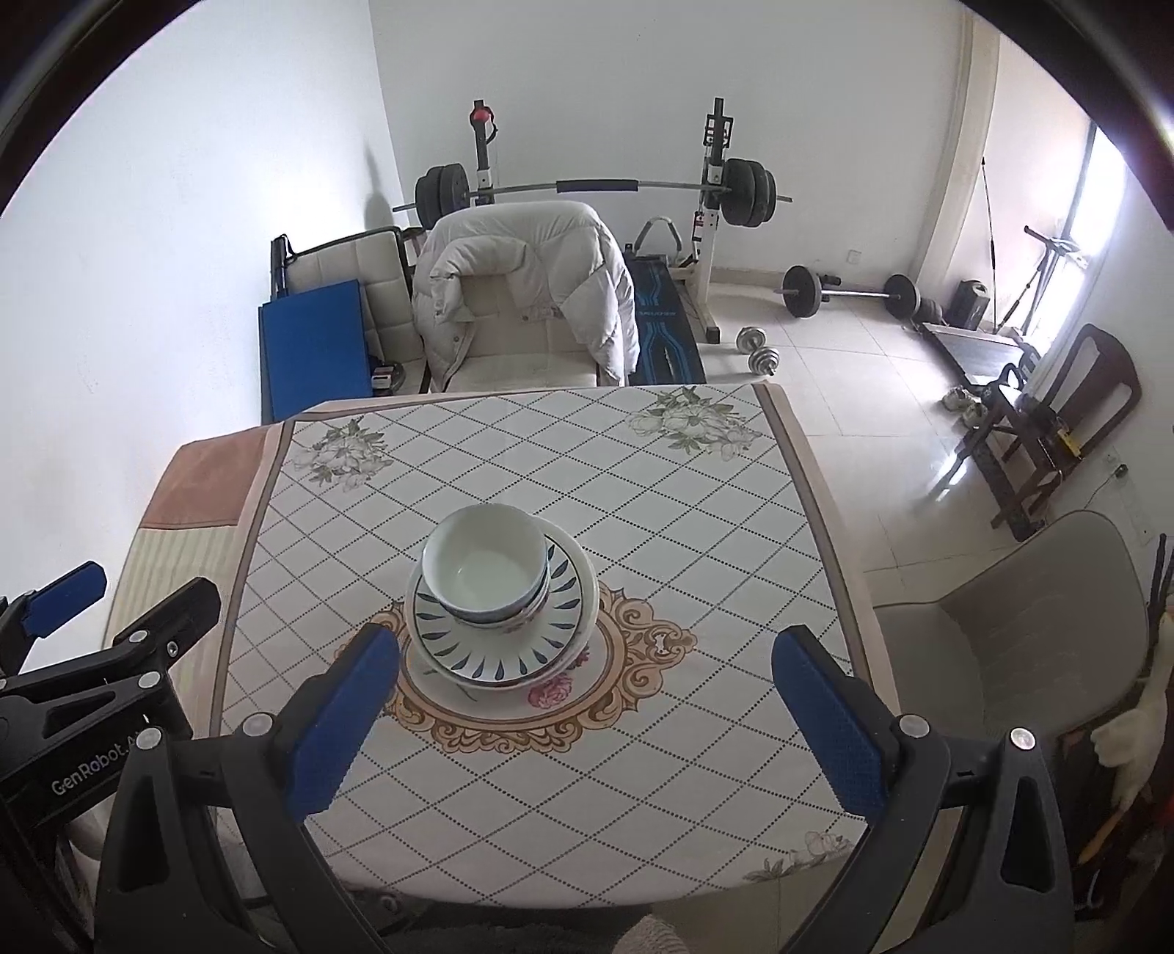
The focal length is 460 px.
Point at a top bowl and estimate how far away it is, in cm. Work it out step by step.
Location: (483, 561)
Edges: (441, 603), (534, 519)
Span in the image = sqrt((534 - 441)^2 + (603 - 519)^2) = 125 px
Real span ≈ 11.5 cm
Depth = focal length * real span / span in the image = 460 * 11.5 / 125 = 42.3 cm
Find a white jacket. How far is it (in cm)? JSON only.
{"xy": [556, 256], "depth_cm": 96.7}
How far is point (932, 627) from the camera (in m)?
0.682
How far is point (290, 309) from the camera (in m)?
0.934
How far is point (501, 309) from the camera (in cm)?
109.4
